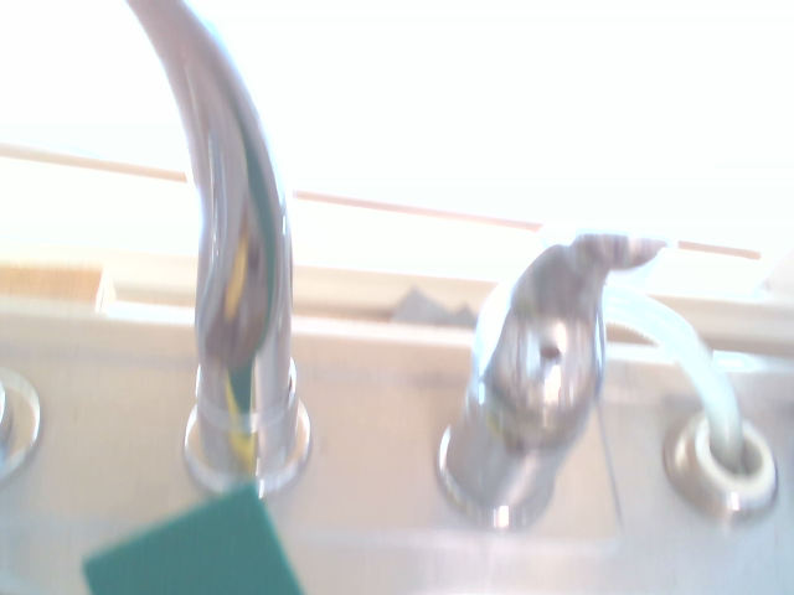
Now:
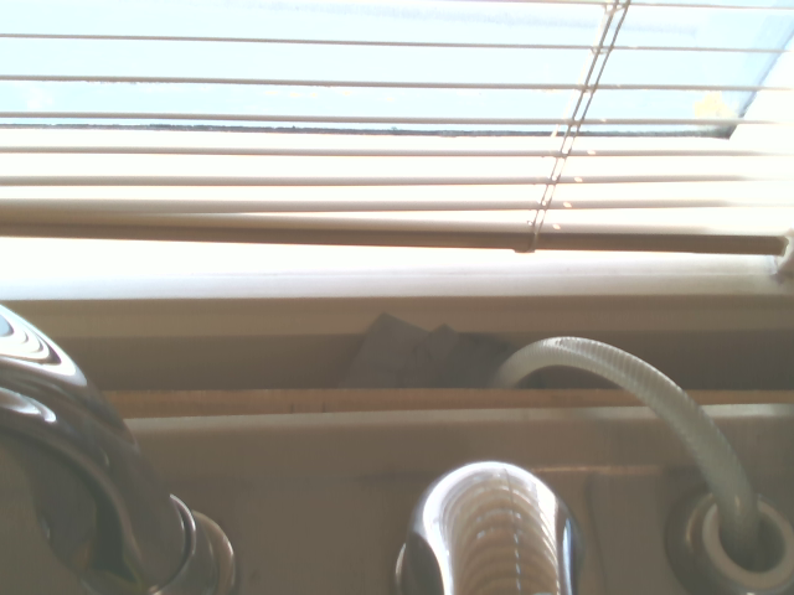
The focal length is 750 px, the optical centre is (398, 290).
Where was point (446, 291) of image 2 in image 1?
[470, 273]
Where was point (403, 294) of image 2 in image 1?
[433, 272]
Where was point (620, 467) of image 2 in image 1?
[627, 395]
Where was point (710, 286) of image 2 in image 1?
[700, 292]
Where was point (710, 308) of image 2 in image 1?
[699, 311]
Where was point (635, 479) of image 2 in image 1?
[639, 405]
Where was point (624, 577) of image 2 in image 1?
[628, 477]
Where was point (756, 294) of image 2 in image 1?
[739, 302]
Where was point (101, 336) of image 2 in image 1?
[164, 283]
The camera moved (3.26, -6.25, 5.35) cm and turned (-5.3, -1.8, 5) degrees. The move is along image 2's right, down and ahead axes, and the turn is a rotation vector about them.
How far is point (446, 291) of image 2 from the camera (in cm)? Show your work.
In image 1: (470, 273)
Lens distortion: small
Without the rotation = (470, 273) rotated by (5.3, 1.8, -5) degrees = (490, 196)
Disparity in y = 196 - 291 = -95 px
Pixels from centre = 196 - 290 = -94 px
Depth = (focal length · move down - pixels from centre · move ahead) / disparity = (750 · (-6.25) - (-94) · 5.35) / (-95) = (-4687.5 - (-502.9)) / (-95) = -4184.6 / (-95) = 44.0 cm
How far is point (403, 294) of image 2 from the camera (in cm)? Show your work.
In image 1: (433, 272)
Lens distortion: small
Without the rotation = (433, 272) rotated by (5.3, 1.8, -5) degrees = (452, 198)
Disparity in y = 198 - 294 = -96 px
Pixels from centre = 198 - 290 = -92 px
Depth = (focal length · move down - pixels from centre · move ahead) / disparity = (750 · (-6.25) - (-92) · 5.35) / (-96) = (-4687.5 - (-492.2)) / (-96) = -4195.3 / (-96) = 43.7 cm
